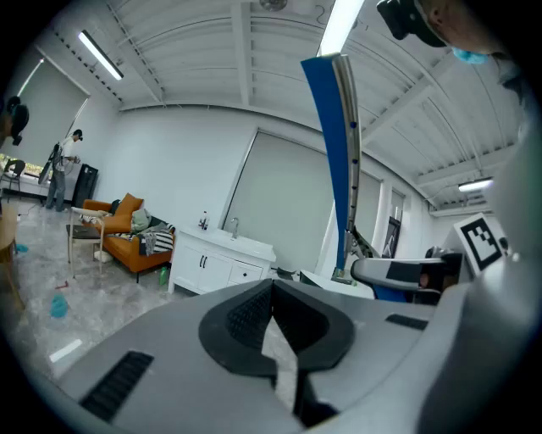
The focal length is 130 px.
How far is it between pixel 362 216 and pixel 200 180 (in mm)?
2748

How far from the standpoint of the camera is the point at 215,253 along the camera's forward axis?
3.807 ft

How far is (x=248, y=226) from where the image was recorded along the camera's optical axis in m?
1.864

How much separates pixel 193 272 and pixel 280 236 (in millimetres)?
1238

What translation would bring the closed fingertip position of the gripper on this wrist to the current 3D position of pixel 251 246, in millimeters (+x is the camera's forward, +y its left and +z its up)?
(1272, 221, -281)

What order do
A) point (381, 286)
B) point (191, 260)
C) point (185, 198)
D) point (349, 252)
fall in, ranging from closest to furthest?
point (381, 286)
point (349, 252)
point (191, 260)
point (185, 198)

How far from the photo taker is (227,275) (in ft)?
3.790

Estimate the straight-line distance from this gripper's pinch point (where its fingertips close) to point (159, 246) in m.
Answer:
1.738

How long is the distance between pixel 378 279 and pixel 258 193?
1.872m

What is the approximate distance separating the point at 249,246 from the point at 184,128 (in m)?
2.296

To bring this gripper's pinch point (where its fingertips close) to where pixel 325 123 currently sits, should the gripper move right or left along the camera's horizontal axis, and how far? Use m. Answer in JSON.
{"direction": "right", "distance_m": 0.024}

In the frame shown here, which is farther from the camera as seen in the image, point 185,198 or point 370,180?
point 370,180

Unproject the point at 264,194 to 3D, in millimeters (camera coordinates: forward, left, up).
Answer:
(1915, 88, 327)

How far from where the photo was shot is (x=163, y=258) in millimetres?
1367

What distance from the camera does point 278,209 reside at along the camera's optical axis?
6.281 ft

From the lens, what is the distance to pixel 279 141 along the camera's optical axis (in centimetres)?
200.2

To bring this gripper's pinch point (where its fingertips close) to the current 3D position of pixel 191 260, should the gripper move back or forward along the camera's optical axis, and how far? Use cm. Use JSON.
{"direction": "forward", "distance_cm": 102.9}

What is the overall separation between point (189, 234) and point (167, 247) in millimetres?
600

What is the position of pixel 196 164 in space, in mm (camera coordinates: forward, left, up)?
(1695, 1119, 772)

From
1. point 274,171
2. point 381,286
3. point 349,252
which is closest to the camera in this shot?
point 381,286

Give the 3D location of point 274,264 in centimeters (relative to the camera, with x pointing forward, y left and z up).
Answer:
(185.0, -6.6, -73.6)

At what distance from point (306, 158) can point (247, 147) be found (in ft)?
3.258

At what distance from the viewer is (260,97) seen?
5.255 feet

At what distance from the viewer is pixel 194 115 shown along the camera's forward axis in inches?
69.36

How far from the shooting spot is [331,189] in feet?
6.604

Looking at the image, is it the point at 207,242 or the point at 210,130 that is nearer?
the point at 207,242

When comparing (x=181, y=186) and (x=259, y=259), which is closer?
(x=259, y=259)
